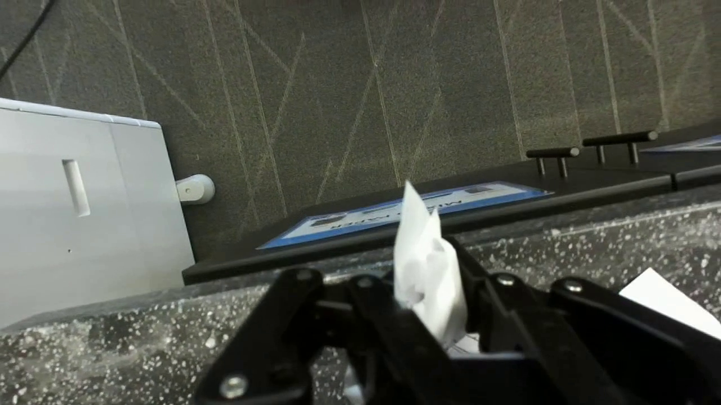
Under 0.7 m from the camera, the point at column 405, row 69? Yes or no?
no
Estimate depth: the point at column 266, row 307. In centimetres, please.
about 10.7 cm
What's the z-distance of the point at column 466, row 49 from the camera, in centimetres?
about 100.2 cm
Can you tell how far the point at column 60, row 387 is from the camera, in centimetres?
about 22.4 cm
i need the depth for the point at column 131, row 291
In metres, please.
about 0.822 m
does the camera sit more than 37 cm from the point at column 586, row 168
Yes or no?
yes
